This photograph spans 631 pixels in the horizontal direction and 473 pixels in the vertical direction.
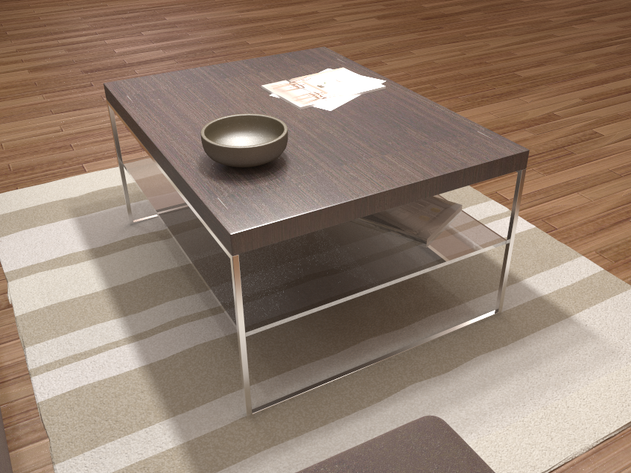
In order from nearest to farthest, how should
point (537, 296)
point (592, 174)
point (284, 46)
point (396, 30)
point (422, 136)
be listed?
point (422, 136) → point (537, 296) → point (592, 174) → point (284, 46) → point (396, 30)

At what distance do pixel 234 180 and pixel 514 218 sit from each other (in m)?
0.80

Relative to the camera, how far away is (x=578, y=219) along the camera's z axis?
2.53 metres

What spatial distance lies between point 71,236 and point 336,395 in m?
1.25

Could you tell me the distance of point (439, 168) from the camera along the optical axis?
165cm

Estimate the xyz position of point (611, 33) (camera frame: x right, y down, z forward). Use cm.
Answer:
(215, -148, 475)

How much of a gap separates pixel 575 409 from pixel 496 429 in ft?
0.76

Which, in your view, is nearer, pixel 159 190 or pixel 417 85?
pixel 159 190

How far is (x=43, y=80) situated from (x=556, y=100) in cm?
297

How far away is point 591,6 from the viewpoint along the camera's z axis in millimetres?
5453

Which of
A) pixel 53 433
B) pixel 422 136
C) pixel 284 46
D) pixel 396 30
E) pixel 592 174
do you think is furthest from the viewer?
pixel 396 30

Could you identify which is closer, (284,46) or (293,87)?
(293,87)

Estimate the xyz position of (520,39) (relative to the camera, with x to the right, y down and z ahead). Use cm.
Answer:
(145, -140, 464)

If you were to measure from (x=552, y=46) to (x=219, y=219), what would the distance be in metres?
3.75

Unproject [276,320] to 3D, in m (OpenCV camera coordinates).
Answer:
(-0.09, 0.20, 1.61)

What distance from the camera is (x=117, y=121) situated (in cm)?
340

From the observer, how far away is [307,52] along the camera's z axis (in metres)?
2.50

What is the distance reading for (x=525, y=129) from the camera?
3272 mm

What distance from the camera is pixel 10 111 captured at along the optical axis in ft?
11.6

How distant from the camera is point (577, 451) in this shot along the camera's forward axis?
1.59 m

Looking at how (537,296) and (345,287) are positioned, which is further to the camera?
(537,296)

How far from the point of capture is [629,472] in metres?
1.55

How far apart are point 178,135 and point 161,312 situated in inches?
22.4
